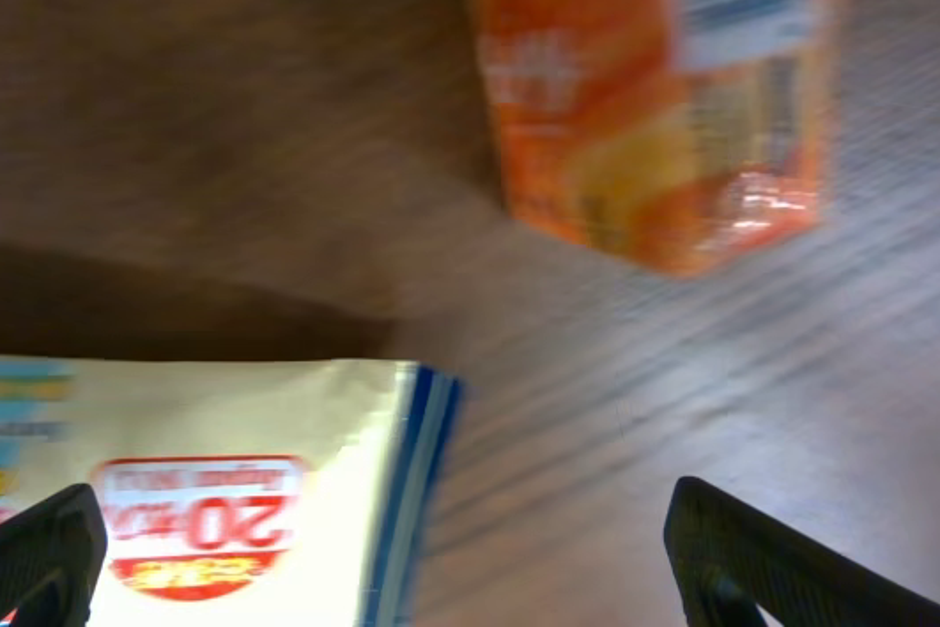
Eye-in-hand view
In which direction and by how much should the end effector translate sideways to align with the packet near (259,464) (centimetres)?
2.5 centimetres to the left.
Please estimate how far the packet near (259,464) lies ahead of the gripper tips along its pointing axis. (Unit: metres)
0.018 metres.
